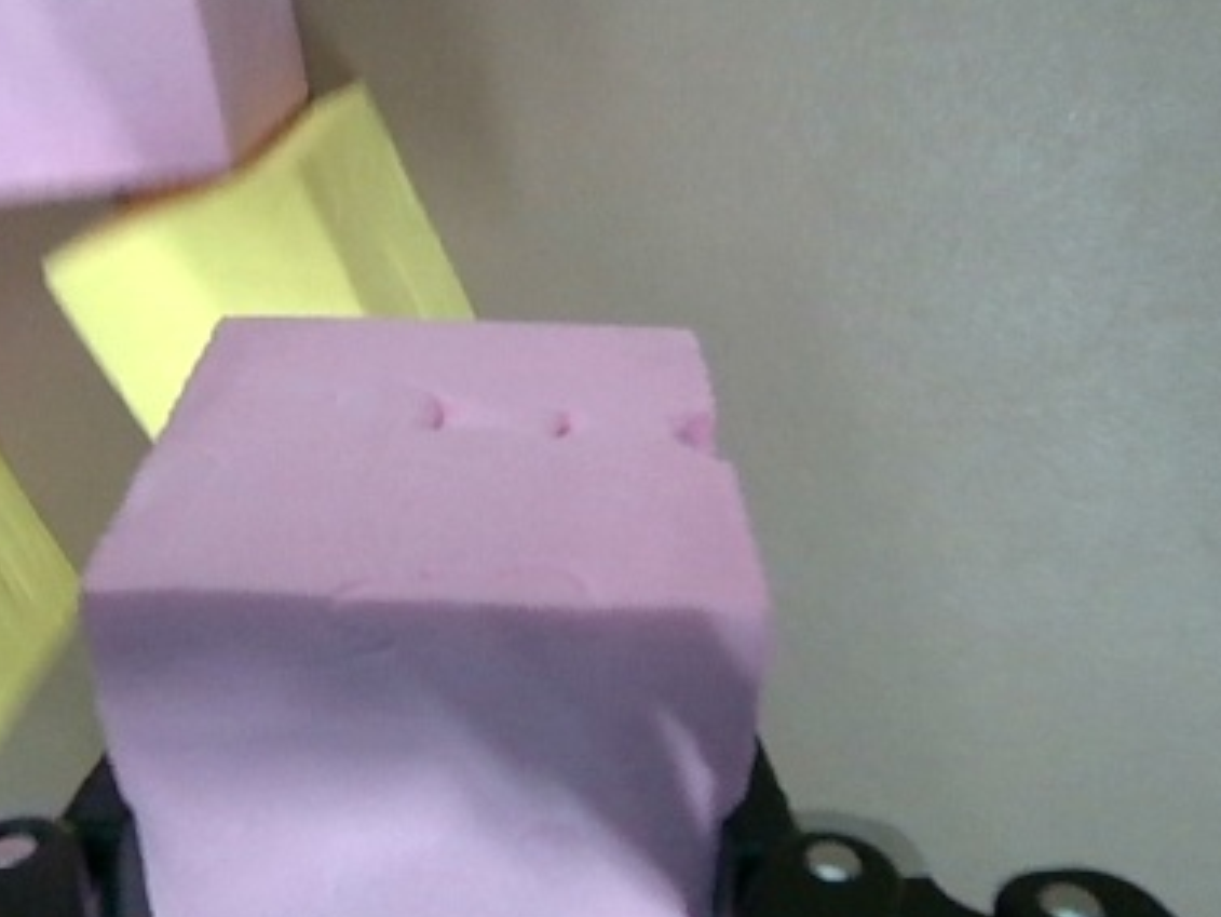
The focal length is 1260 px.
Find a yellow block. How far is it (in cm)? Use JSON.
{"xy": [312, 231], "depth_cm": 24.0}
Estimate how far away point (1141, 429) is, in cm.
30.1
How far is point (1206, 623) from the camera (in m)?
0.321
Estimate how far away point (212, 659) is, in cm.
11.6
